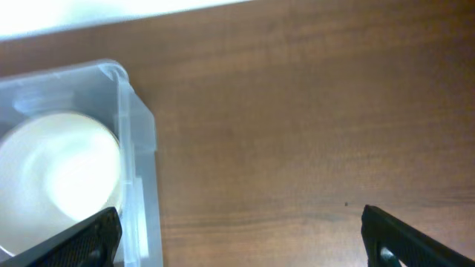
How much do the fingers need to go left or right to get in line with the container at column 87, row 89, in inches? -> 8.1 inches to the left
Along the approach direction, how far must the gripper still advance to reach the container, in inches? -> 10.0 inches
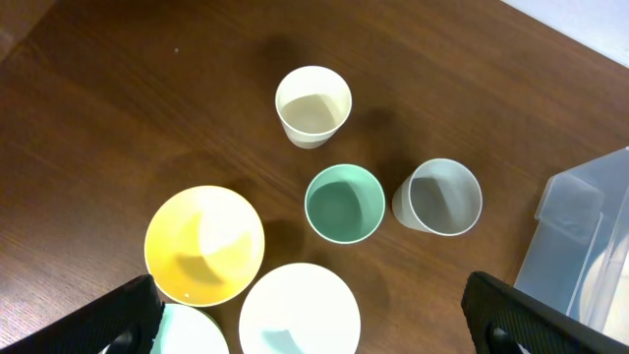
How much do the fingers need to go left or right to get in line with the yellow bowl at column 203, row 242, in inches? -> 5.0 inches to the left
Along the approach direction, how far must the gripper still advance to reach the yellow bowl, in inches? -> 8.9 inches
